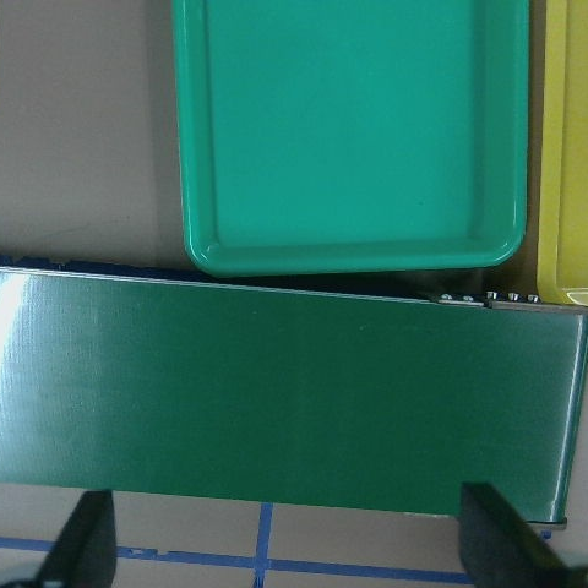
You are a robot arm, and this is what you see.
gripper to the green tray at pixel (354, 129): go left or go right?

right

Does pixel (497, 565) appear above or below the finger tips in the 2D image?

below

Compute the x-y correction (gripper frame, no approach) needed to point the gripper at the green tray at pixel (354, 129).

right by 7.3 centimeters and up by 15.1 centimeters

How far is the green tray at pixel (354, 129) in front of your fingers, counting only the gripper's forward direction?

29.0 centimeters

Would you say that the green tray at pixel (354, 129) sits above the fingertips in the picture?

yes

